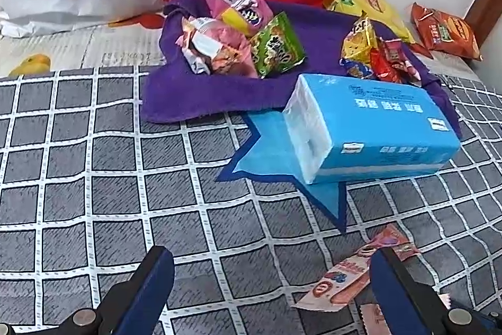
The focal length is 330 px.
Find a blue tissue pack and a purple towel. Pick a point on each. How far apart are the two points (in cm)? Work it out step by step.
Blue tissue pack: pixel (352, 129), depth ≈ 24.9 cm
Purple towel: pixel (176, 93), depth ≈ 26.7 cm
Gap in the image plane ≈ 14.9 cm
Depth gap = 26.7 − 24.9 = 1.8 cm
Straight-line distance = √(gap in the image plane² + depth gap²) = √(14.9² + 1.8²) = 15.0 cm
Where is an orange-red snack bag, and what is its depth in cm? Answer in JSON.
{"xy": [441, 31], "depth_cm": 57.2}
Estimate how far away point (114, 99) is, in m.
0.28
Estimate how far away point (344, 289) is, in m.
0.19
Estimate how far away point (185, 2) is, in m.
0.37
